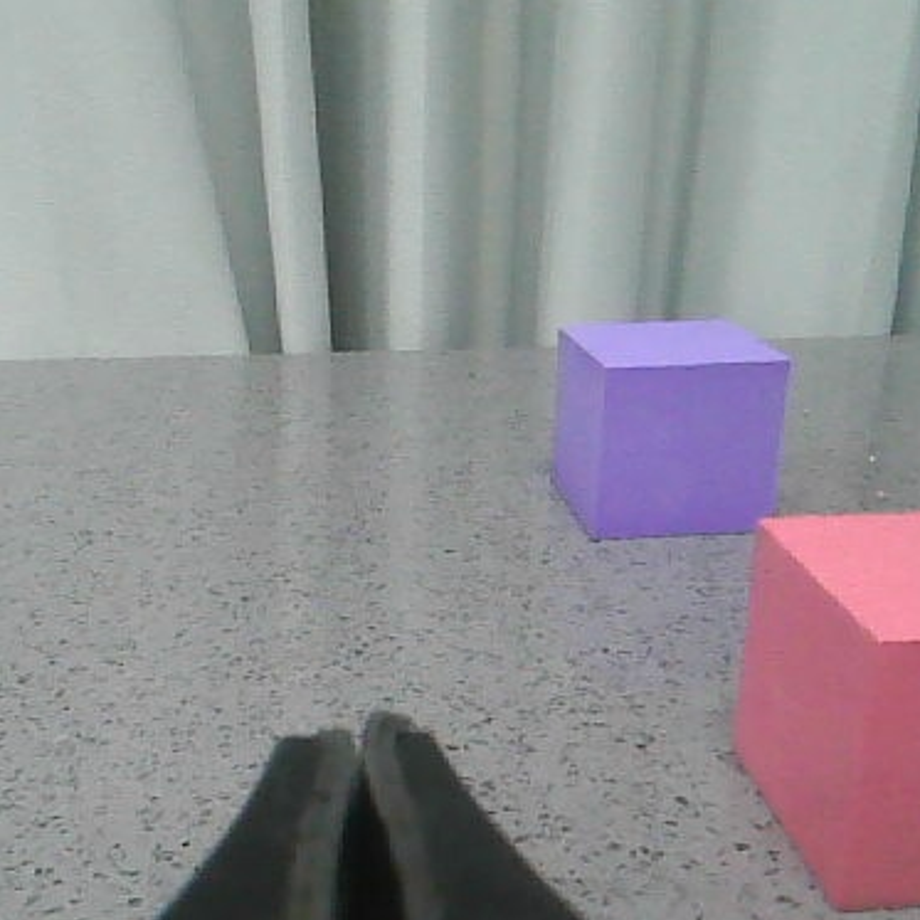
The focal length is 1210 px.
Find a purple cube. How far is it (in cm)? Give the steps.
Position in the image: (672, 403)
Edge pixels: (556, 429), (780, 429)
Span in pixels = 780 − 556 = 224 px
True span ≈ 7.7 cm
Depth = focal length × true span ÷ span in pixels = 1210 × 7.7 ÷ 224 = 41.6 cm
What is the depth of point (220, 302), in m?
0.636
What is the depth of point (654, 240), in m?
0.653
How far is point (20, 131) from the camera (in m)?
0.593
